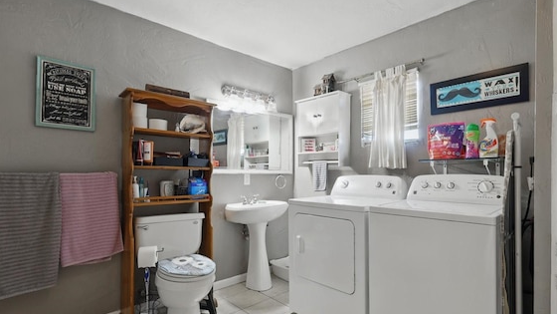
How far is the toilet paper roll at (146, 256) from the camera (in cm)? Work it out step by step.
Opposite edges: (148, 246), (148, 267)
True span ≈ 15.3 cm
Apparent span = 267 - 246 = 21 px
Focal length ≈ 290 px
Distance = focal length · true span / apparent span = 290 · 15.3 / 21 = 211.3 cm
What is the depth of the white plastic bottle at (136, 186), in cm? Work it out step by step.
Opposite edges: (134, 176), (136, 198)
True span ≈ 16.8 cm
Apparent span = √((136 - 134)² + (198 - 176)²) = 22 px
Distance = focal length · true span / apparent span = 290 · 16.8 / 22 = 221.5 cm
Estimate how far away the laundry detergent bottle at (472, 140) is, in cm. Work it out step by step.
Opposite edges: (472, 123), (472, 158)
True span ≈ 24.7 cm
Apparent span = 158 - 123 = 35 px
Distance = focal length · true span / apparent span = 290 · 24.7 / 35 = 204.7 cm
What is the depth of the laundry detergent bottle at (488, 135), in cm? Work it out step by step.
Opposite edges: (488, 118), (488, 157)
True span ≈ 26.2 cm
Apparent span = 157 - 118 = 39 px
Distance = focal length · true span / apparent span = 290 · 26.2 / 39 = 194.8 cm
